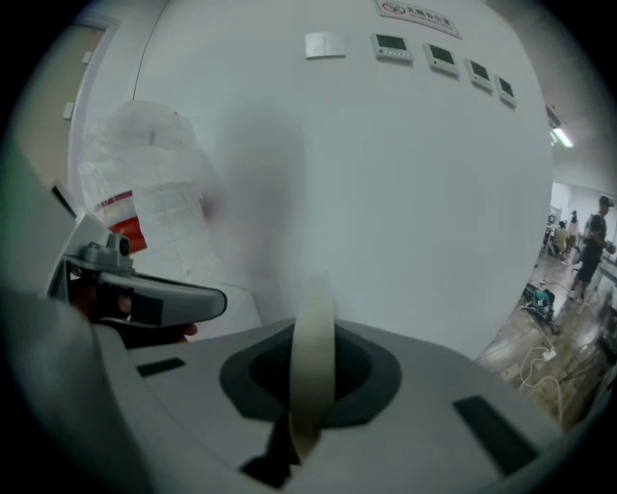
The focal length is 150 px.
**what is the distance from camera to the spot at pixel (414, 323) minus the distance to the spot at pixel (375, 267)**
By about 5.5 centimetres.

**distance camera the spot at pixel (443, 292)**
Around 33.3 centimetres.

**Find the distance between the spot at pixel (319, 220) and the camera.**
Estimated at 31.1 centimetres.

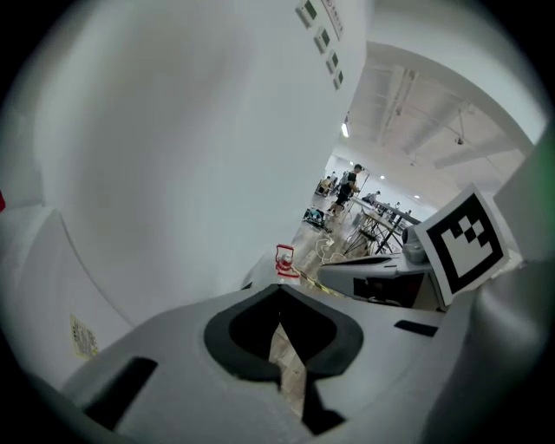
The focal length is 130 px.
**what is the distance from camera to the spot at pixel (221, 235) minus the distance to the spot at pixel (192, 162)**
By about 19.4 centimetres.

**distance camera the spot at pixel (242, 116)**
Around 25.8 centimetres.

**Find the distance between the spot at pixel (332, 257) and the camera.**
Estimated at 180.7 centimetres.

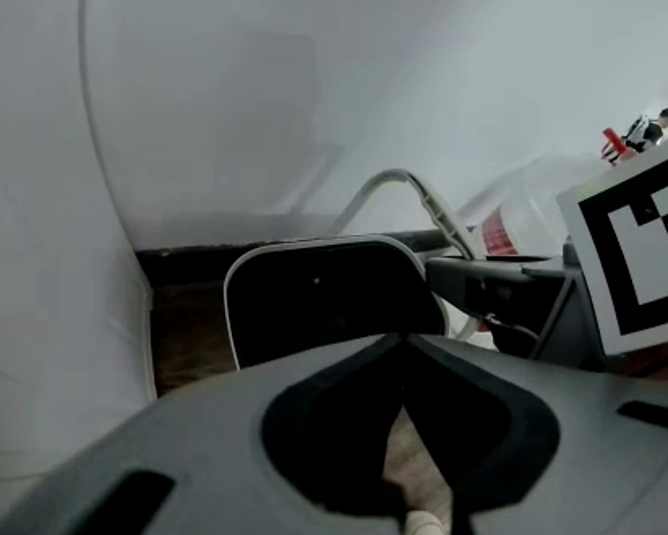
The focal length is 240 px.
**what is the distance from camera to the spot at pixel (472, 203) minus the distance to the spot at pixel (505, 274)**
By about 37.7 centimetres.

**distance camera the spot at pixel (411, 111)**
Around 23.3 centimetres.

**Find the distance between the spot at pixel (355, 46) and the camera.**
Estimated at 15.9 centimetres.

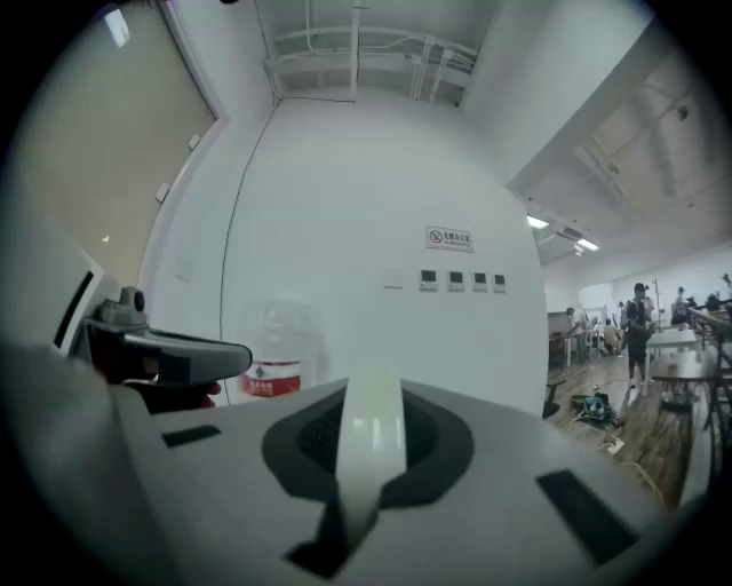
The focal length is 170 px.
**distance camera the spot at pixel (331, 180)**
Around 78.8 centimetres.

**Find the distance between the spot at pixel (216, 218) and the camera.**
Estimated at 70.1 centimetres.

